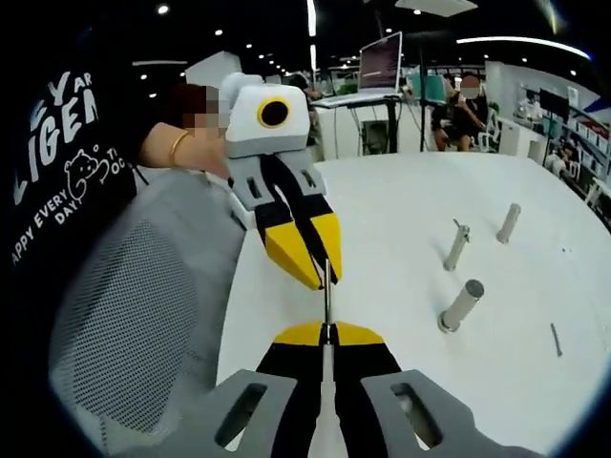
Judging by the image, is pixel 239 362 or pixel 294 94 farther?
pixel 239 362

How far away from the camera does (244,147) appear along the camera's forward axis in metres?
0.152

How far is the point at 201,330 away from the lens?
21.4 centimetres

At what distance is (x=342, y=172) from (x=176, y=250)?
38.4 cm

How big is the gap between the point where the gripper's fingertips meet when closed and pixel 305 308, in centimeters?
8.7

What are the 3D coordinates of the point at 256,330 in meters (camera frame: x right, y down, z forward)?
(-0.067, 0.105, 0.191)

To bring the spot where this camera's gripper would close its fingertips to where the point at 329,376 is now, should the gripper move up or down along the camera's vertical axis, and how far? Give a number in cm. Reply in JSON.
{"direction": "down", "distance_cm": 6.7}

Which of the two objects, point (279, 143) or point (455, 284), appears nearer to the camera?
point (279, 143)

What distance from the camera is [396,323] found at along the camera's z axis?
0.177 m

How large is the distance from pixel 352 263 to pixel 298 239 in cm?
13.8

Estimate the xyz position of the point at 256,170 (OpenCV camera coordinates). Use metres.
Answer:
(-0.052, -0.052, 0.156)

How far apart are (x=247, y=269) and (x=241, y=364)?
0.132 metres

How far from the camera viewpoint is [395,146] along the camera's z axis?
2.687ft

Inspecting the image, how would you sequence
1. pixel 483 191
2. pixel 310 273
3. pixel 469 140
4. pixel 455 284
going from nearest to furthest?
pixel 310 273, pixel 455 284, pixel 483 191, pixel 469 140

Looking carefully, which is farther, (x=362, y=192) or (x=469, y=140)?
(x=469, y=140)

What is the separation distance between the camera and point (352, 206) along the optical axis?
0.345 m

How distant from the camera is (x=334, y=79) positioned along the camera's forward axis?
3.945 m

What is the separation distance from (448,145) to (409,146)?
1.536 feet

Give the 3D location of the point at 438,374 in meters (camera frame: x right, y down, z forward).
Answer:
(0.109, 0.129, 0.125)

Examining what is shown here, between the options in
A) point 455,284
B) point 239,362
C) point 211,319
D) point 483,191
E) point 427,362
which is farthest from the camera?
point 483,191

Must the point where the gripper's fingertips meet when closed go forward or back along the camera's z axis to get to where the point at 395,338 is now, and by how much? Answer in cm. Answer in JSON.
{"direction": "forward", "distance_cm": 4.0}

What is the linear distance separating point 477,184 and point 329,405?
0.506 m

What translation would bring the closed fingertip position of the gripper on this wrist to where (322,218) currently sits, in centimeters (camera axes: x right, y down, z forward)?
(-0.2, -7.2, 1.6)

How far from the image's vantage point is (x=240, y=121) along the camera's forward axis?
0.133 m

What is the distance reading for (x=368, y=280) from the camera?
0.225 m

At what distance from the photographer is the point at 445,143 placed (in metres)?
1.713

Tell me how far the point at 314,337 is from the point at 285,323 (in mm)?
120
